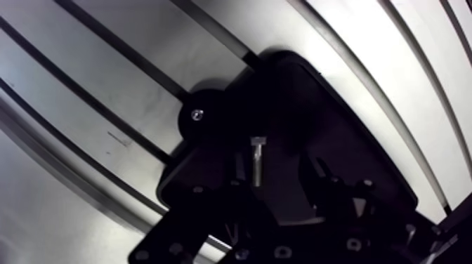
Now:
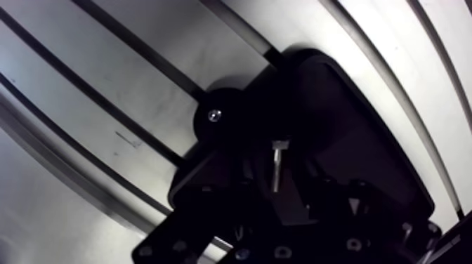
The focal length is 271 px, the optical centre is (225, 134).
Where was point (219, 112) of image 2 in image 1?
[201, 111]
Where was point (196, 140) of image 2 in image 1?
[181, 139]
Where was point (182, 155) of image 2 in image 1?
[169, 153]
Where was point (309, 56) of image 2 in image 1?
[283, 58]
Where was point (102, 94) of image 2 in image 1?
[95, 97]
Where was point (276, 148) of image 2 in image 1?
[258, 144]
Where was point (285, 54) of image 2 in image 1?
[261, 56]
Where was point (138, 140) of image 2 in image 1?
[128, 139]
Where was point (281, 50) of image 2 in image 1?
[257, 53]
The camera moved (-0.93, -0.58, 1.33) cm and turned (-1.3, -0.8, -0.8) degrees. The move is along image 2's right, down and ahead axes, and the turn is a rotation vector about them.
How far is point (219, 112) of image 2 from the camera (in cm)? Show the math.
In image 1: (201, 111)
Lens distortion: small
Corrected for the turn = (201, 111) rotated by (1.3, 0.8, 0.8) degrees = (205, 105)
Disparity in x = 205 - 219 = -14 px
Pixels from centre = 205 - 225 = -20 px
Depth = (focal length · move right - pixels from centre · move ahead) / disparity = (271 · (-0.93) - (-20) · 1.33) / (-14) = (-252.03 - (-26.6)) / (-14) = -225.43 / (-14) = 16.1 cm
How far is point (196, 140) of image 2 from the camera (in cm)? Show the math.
In image 1: (181, 139)
Lens distortion: small
Corrected for the turn = (181, 139) rotated by (1.3, 0.8, 0.8) degrees = (185, 132)
Disparity in x = 185 - 196 = -11 px
Pixels from centre = 185 - 225 = -40 px
Depth = (focal length · move right - pixels from centre · move ahead) / disparity = (271 · (-0.93) - (-40) · 1.33) / (-11) = (-252.03 - (-53.2)) / (-11) = -198.83 / (-11) = 18.1 cm
